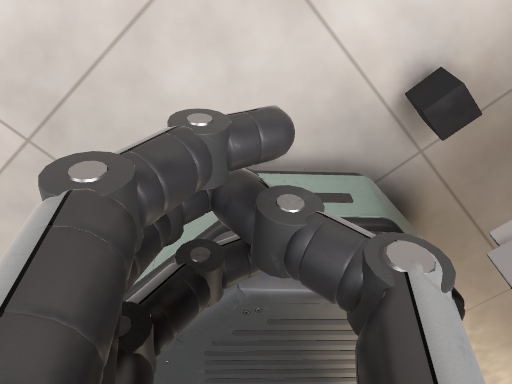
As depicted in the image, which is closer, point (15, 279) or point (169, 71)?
point (15, 279)

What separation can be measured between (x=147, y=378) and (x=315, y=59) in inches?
21.45

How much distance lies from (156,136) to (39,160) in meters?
0.648

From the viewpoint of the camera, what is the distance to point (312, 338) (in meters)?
0.529

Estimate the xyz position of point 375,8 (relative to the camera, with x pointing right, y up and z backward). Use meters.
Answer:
(0.161, 0.248, -0.538)

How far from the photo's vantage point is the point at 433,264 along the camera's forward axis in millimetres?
91

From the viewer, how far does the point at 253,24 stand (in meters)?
0.543

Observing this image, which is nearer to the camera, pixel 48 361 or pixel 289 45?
pixel 48 361

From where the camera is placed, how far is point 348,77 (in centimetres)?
59.1

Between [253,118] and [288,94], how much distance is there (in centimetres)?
51.3

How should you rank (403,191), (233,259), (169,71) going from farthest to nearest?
(403,191) → (169,71) → (233,259)

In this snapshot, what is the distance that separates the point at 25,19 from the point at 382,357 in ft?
2.024

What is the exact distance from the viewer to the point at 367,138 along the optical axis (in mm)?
650

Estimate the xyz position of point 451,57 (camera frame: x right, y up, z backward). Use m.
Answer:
(0.285, 0.196, -0.581)

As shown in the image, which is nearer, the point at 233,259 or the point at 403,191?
the point at 233,259

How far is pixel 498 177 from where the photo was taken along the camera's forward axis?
2.316 ft

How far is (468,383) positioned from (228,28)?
547 millimetres

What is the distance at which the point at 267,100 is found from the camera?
60.6 cm

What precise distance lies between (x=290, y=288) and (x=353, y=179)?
0.712 feet

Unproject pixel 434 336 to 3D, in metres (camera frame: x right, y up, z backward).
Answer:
(0.033, -0.027, -0.074)

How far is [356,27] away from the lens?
0.551m

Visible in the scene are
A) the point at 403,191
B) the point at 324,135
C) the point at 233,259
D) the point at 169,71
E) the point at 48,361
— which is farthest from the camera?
the point at 403,191

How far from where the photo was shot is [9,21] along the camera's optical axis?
1.733 feet
